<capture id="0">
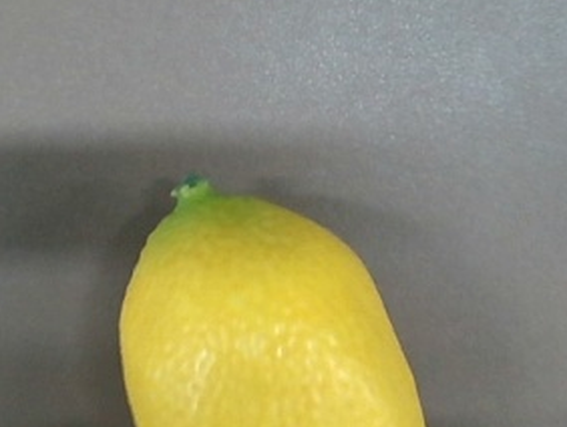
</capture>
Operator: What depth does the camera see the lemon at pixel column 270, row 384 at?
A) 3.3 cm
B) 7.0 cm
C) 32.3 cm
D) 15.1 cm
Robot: D
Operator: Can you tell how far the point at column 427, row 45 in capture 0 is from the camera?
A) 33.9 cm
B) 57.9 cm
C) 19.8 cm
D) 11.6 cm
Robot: C
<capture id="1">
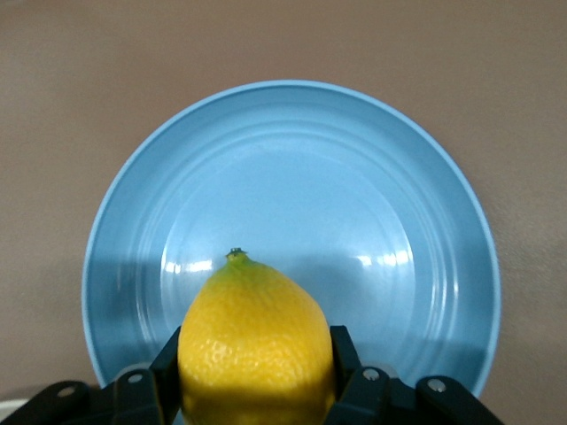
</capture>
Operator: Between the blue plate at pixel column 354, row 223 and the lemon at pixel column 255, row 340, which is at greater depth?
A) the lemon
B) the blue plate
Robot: B
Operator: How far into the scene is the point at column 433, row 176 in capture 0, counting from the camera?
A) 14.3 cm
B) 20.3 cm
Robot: B
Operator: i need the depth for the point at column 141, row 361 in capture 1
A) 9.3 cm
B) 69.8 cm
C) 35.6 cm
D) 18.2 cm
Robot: D
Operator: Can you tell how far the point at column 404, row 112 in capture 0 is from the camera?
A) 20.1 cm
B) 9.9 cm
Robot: A
